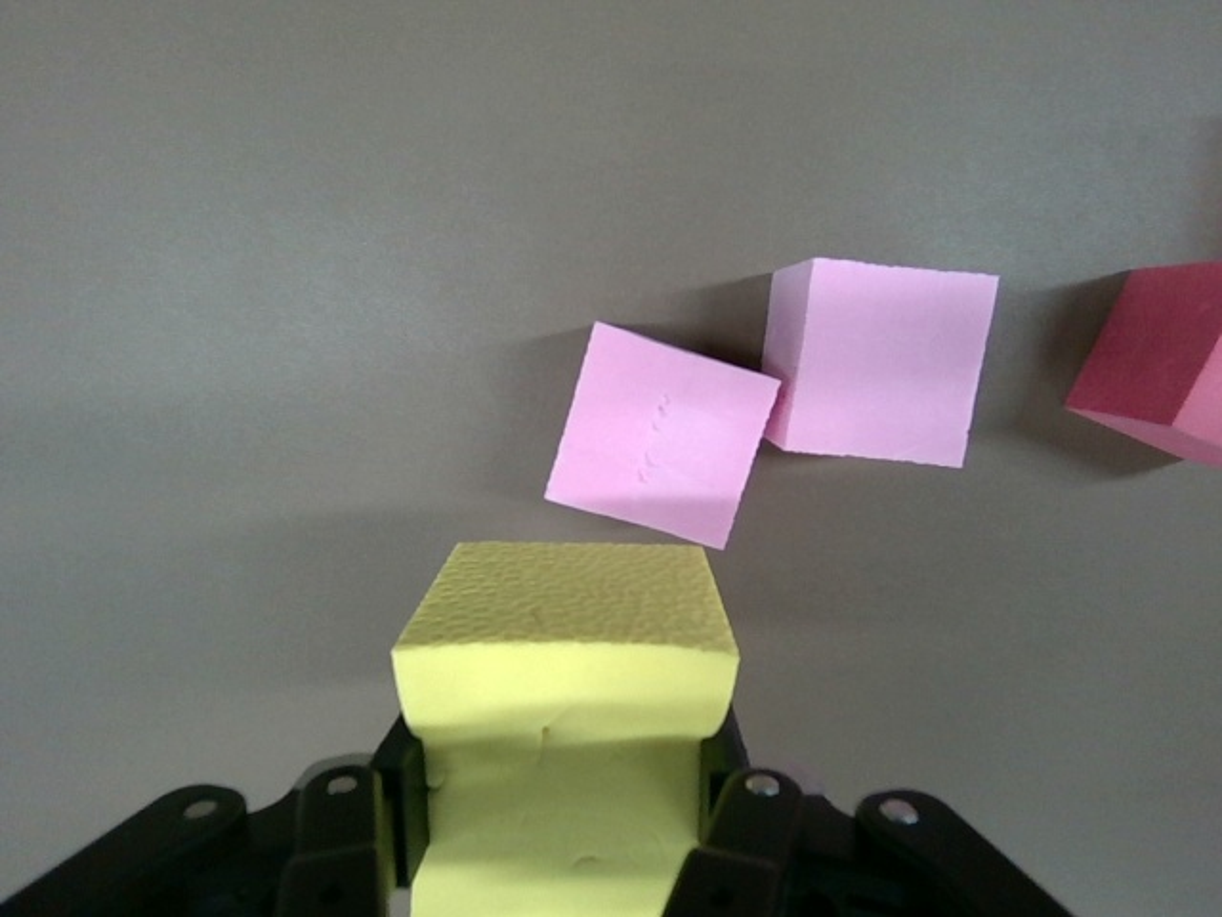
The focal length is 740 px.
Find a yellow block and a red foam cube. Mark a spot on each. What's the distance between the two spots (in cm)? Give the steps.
Yellow block: at (566, 669), depth: about 12.8 cm
Red foam cube: at (1148, 383), depth: about 26.1 cm
Gap in the image plane: about 20.8 cm
Depth gap = 26.1 - 12.8 = 13.3 cm
Total distance = sqrt(gap in the image plane^2 + depth gap^2) = sqrt(20.8^2 + 13.3^2) = 24.7 cm
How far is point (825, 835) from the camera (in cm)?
11.1
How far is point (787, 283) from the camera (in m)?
0.27
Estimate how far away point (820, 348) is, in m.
0.24
